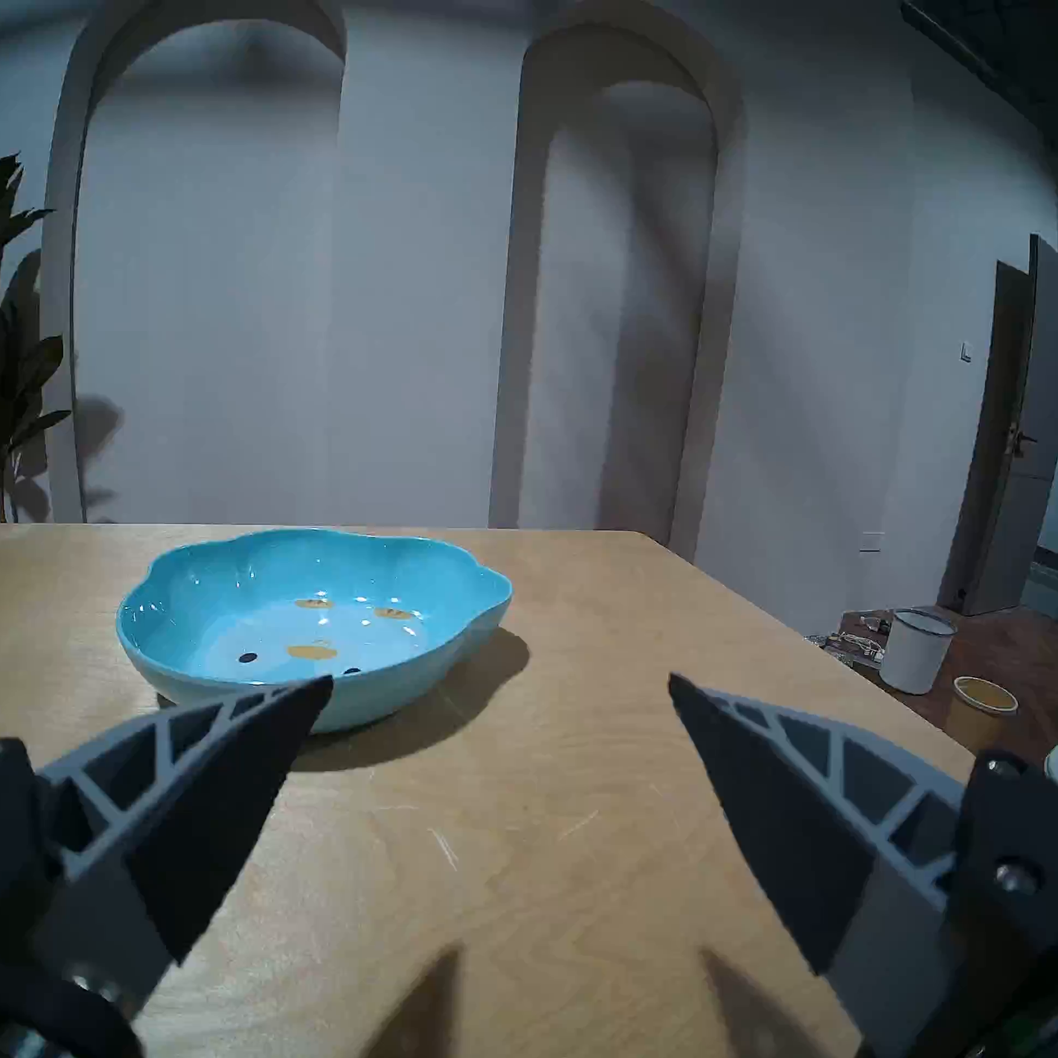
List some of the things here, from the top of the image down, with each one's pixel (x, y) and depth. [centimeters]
- blue ceramic bowl: [387, 617]; 39.2 cm
- white trash bin: [917, 646]; 167.9 cm
- brown paper bucket: [980, 709]; 126.4 cm

